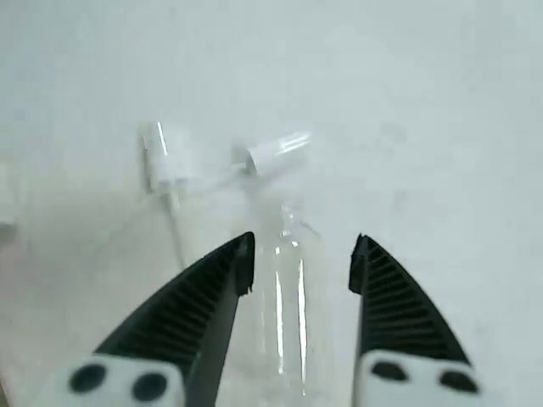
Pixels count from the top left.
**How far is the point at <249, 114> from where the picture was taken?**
Approximately 27.0cm

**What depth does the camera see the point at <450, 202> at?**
Approximately 27.4cm

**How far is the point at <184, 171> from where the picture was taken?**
Approximately 25.5cm

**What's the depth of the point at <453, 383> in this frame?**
Approximately 7.3cm

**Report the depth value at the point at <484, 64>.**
Approximately 30.1cm

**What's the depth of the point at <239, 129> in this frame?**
Approximately 26.7cm

